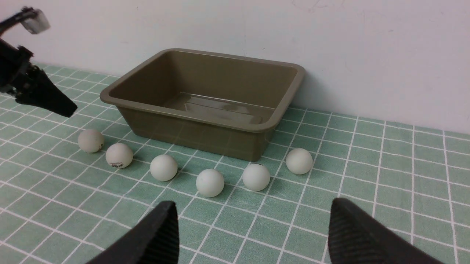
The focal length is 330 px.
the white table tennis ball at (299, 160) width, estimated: 4 cm
